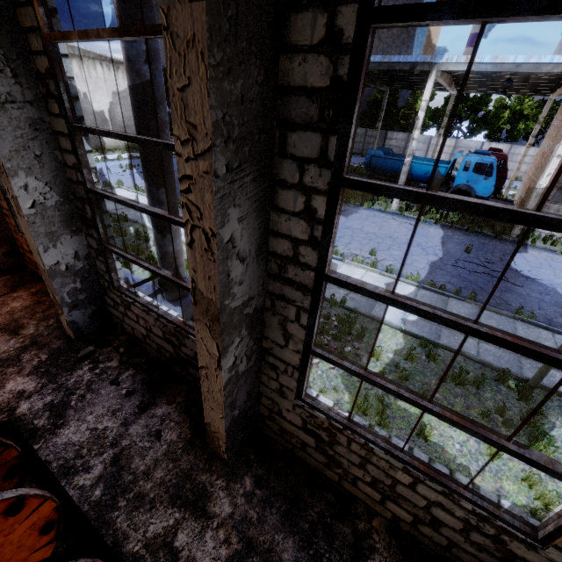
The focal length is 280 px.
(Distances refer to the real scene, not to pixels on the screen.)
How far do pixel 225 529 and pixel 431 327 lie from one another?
7.47 meters

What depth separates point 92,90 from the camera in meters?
27.0

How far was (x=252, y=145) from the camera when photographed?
7.72ft

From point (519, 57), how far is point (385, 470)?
18.7 metres

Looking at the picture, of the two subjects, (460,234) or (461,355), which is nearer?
(461,355)

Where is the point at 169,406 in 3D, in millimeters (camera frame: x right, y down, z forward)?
(-2035, 2293, 5148)

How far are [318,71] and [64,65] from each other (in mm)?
4271

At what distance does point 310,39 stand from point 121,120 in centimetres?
3621

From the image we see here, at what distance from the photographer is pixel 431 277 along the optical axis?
11.3 m

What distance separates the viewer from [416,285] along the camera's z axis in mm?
10586

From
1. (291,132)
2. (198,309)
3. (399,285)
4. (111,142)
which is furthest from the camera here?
(111,142)

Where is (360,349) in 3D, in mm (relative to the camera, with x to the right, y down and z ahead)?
(2137, 1830, 7555)

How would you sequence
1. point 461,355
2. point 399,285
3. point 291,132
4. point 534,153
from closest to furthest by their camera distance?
point 291,132 → point 461,355 → point 399,285 → point 534,153

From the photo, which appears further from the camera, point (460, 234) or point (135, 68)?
point (460, 234)

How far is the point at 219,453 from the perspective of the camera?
4.29m

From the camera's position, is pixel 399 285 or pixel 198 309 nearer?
pixel 198 309

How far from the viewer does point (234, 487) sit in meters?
4.16

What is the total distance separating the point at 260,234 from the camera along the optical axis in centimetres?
291

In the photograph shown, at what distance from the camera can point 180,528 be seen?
3754 mm

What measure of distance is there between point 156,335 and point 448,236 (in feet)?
51.8

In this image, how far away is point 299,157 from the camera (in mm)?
2523

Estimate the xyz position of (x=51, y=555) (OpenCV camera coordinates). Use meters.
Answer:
(-2.56, 3.07, 3.14)

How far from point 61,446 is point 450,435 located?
703cm
